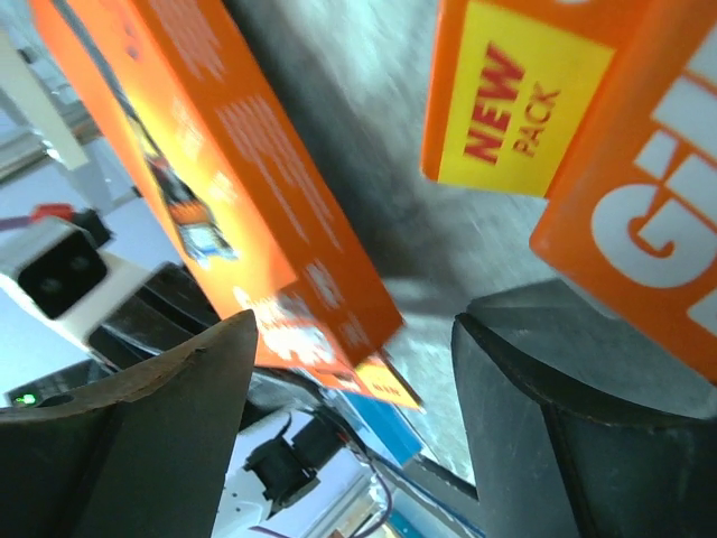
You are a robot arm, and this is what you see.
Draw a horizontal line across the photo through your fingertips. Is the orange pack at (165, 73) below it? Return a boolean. False.
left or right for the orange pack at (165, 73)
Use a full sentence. In this image, the orange pack at (165, 73) sits on the gripper's left.
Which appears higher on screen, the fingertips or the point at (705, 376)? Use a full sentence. The fingertips are higher in the picture.
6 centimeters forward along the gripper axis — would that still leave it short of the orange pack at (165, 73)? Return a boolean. false
